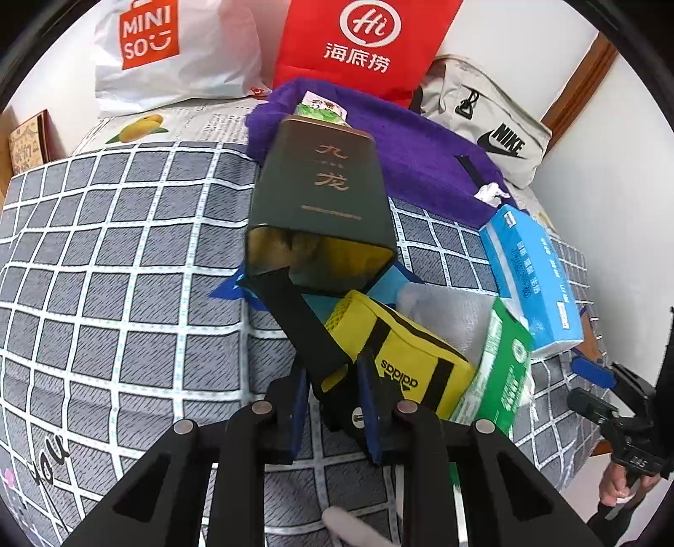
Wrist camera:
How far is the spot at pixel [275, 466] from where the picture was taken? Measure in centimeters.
11.2 cm
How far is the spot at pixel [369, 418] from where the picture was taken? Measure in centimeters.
8.0 cm
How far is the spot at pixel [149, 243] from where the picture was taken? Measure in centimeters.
14.9 cm
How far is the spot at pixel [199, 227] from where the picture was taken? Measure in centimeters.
16.2 cm
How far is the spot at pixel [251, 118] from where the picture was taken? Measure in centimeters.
15.9 cm
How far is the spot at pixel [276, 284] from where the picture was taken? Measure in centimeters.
13.7 cm
